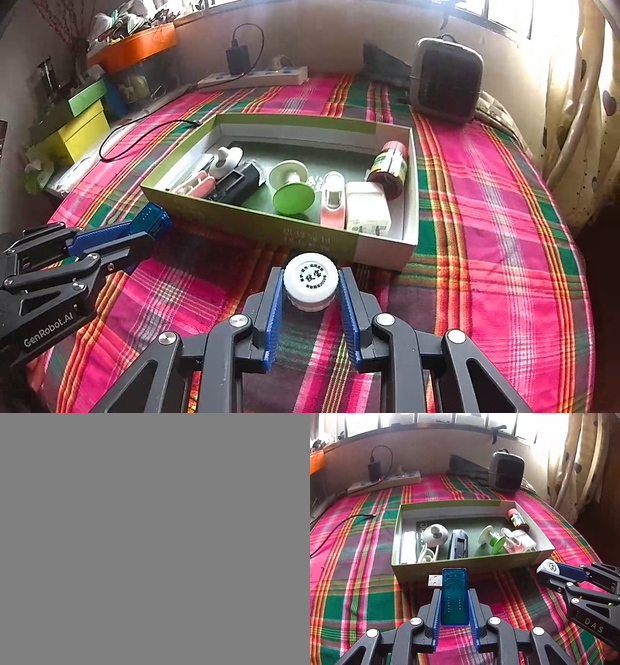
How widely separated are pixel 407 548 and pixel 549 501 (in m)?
0.63

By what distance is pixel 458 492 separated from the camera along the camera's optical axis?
0.39 m

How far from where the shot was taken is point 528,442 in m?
0.54

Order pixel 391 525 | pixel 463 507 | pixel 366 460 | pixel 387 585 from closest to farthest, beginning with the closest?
pixel 387 585 → pixel 391 525 → pixel 463 507 → pixel 366 460

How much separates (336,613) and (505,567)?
0.24m

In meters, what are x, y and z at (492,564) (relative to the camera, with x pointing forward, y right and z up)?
(0.183, 0.036, -0.032)

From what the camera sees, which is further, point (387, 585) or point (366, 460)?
point (366, 460)

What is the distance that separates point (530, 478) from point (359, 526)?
29.66 inches

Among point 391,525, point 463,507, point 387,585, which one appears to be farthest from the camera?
point 463,507

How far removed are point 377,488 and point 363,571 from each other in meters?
0.33

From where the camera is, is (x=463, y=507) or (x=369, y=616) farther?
(x=463, y=507)

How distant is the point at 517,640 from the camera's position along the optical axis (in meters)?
0.06

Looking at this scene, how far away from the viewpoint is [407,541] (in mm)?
220

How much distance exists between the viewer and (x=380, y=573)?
6.65 inches

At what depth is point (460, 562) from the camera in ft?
0.53

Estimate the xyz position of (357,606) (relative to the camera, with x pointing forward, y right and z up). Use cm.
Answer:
(12.6, -13.2, -7.9)

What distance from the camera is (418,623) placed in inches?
2.70

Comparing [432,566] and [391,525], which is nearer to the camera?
[432,566]

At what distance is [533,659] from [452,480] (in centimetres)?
51.8

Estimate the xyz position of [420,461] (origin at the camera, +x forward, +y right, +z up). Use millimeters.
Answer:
(482, -161, 305)

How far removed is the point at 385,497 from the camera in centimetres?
34.4

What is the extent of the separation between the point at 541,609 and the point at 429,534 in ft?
0.64

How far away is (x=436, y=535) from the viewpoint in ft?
0.68
